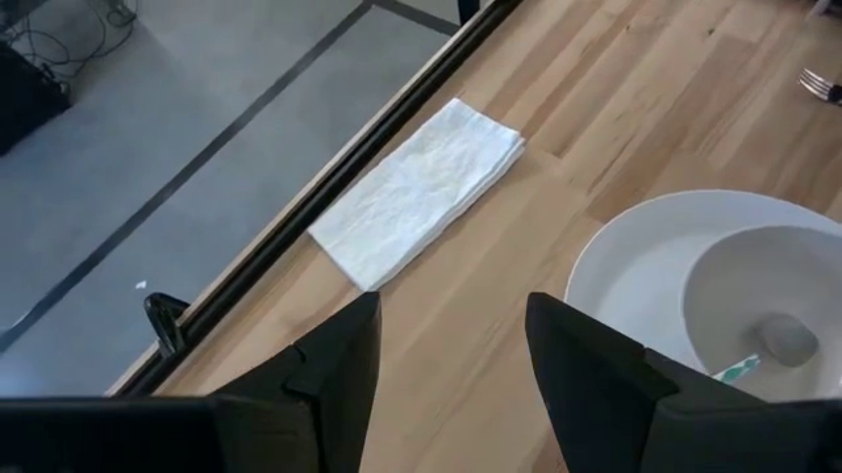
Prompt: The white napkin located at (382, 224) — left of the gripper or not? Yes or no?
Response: yes

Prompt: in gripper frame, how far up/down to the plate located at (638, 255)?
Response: 0.093 meters down

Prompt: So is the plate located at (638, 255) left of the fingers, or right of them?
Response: right

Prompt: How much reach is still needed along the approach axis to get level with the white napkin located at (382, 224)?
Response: 0.342 meters

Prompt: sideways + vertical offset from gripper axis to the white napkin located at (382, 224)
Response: 0.057 meters to the left, then 0.085 meters down

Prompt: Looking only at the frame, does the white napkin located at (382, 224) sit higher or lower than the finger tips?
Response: higher

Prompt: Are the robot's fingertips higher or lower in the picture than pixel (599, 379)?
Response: higher

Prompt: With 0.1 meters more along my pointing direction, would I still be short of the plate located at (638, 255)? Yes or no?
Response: yes

